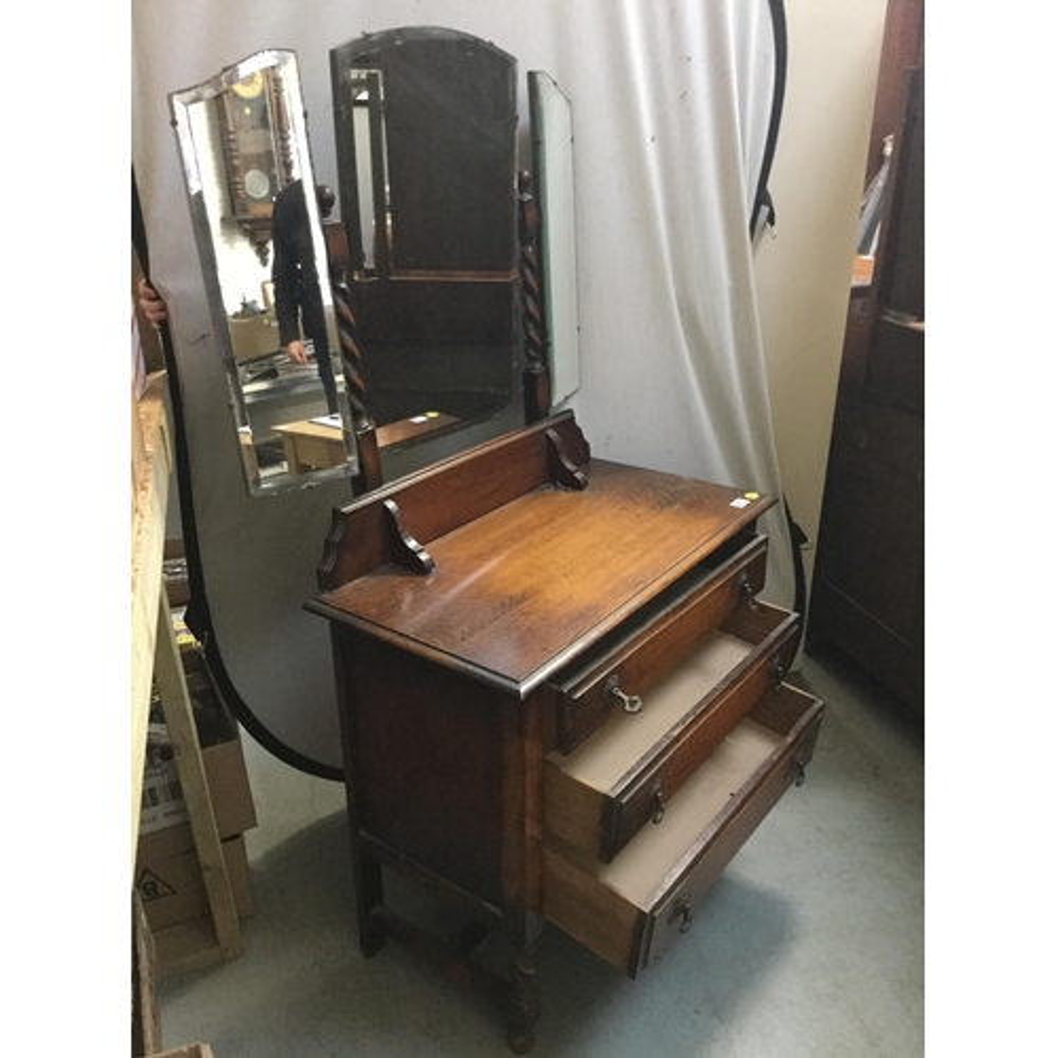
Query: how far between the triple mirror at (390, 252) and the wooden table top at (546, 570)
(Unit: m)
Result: about 0.61m
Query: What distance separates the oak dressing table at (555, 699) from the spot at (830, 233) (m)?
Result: about 1.42m
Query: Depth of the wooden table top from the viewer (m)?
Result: about 2.10m
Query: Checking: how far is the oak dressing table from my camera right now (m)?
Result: about 1.92m
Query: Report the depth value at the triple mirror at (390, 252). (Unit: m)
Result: about 2.21m
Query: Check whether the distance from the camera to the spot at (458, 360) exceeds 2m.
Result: yes
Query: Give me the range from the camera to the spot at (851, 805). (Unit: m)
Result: about 2.75m
